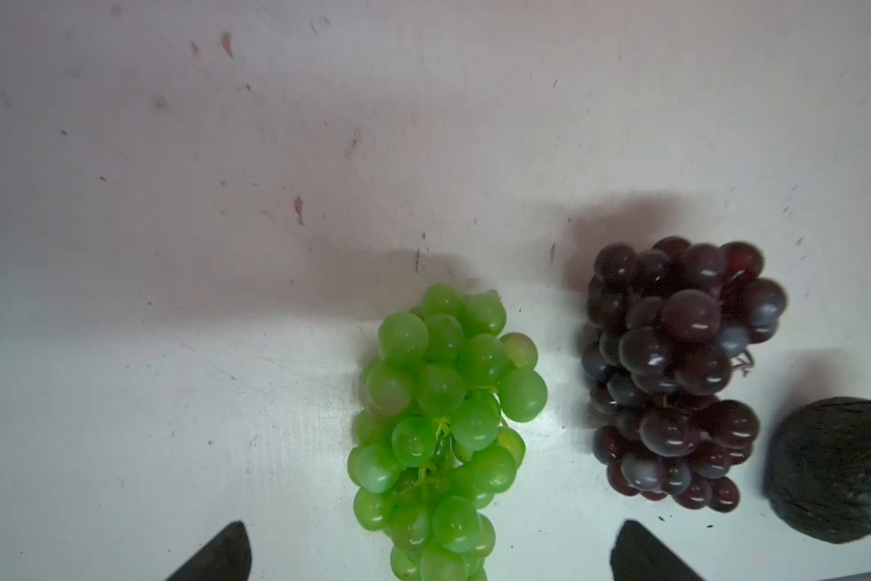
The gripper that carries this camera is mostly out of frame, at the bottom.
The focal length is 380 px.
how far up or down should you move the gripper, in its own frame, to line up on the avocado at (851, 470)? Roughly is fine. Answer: 6 cm down
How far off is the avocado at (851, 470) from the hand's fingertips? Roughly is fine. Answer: ~24 cm
